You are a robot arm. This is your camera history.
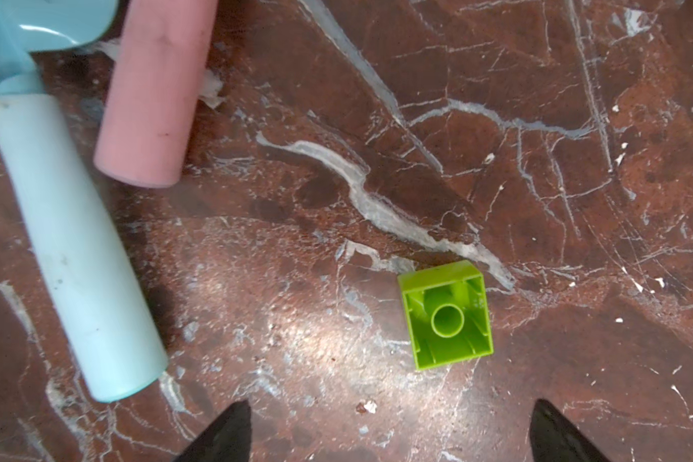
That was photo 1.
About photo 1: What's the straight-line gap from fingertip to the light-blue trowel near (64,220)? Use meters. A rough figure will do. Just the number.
0.12
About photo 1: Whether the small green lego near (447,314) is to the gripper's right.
Yes.
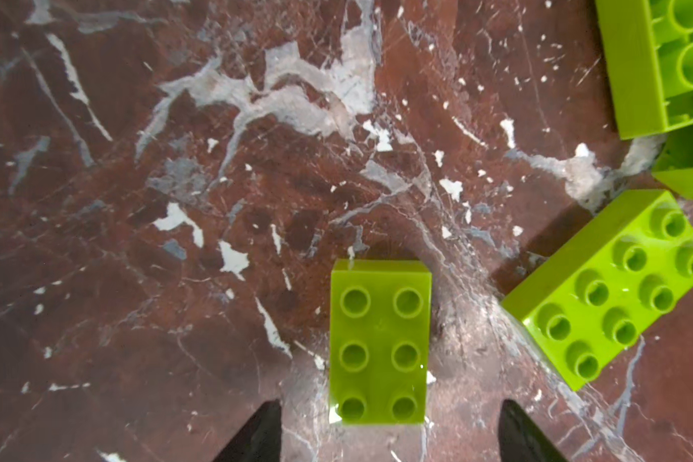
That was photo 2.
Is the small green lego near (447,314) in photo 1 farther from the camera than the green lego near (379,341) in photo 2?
Yes.
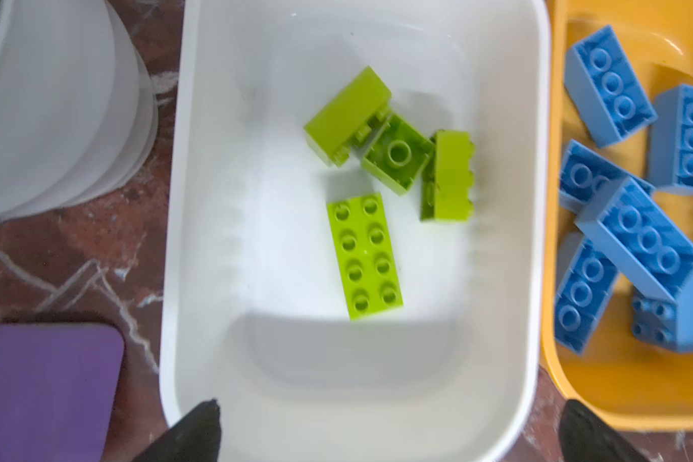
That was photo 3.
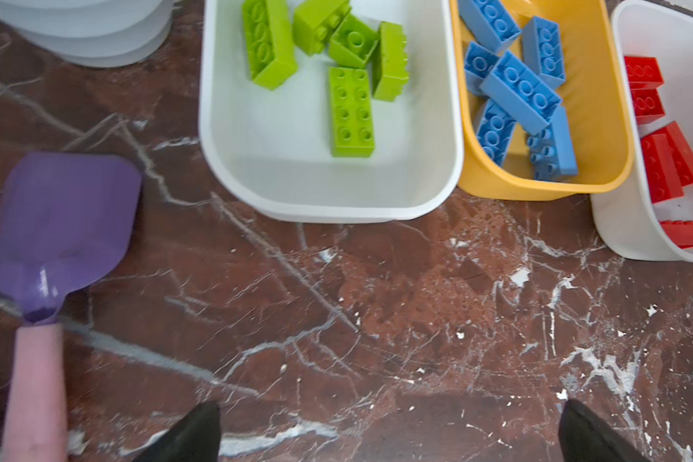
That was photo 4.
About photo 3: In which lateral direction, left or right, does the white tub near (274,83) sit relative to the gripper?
left
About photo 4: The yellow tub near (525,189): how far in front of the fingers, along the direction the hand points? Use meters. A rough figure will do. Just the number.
0.18
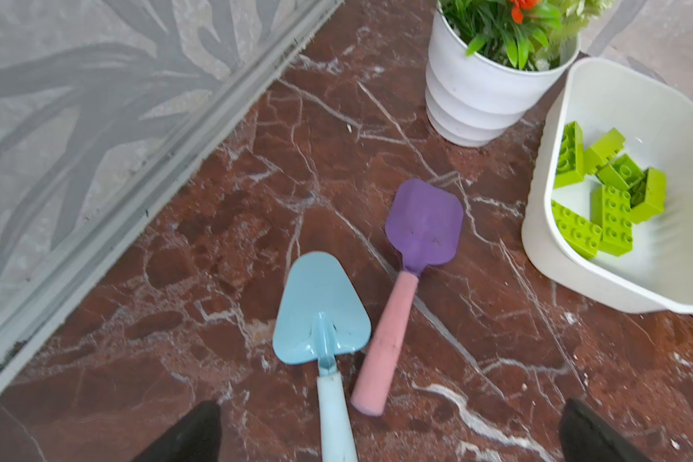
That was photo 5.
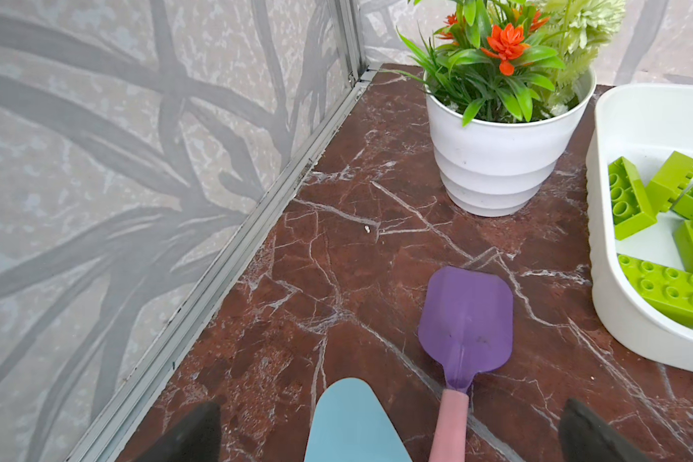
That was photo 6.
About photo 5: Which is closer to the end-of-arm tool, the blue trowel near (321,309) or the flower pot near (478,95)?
blue trowel
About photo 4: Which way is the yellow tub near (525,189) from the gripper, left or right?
right
